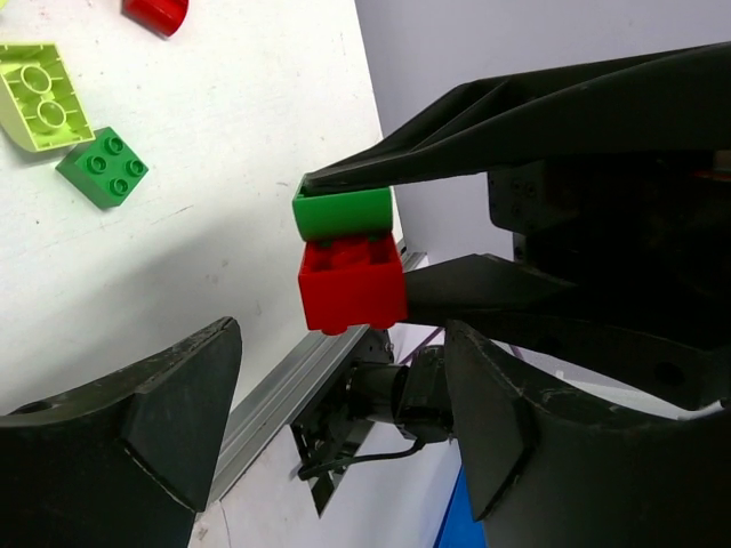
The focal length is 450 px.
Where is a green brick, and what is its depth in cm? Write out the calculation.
Pixel: (363, 211)
Endpoints: (294, 210), (391, 200)
Apparent span = sqrt((391 - 294)^2 + (210 - 200)^2) = 98 px
Real span: about 3.2 cm
Depth = focal length * real span / apparent span = 450 * 3.2 / 98 = 14.7 cm
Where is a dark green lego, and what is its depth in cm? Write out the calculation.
Pixel: (103, 168)
Endpoints: (82, 192), (125, 144)
Apparent span = sqrt((125 - 82)^2 + (192 - 144)^2) = 64 px
Real span: about 3.5 cm
Depth = focal length * real span / apparent span = 450 * 3.5 / 64 = 24.6 cm
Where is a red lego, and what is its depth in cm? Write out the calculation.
Pixel: (351, 276)
Endpoints: (300, 291), (404, 279)
Apparent span = sqrt((404 - 300)^2 + (291 - 279)^2) = 105 px
Real span: about 3.2 cm
Depth = focal length * real span / apparent span = 450 * 3.2 / 105 = 13.7 cm
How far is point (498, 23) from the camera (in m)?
0.531
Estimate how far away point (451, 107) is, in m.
0.171
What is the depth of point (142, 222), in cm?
28.4
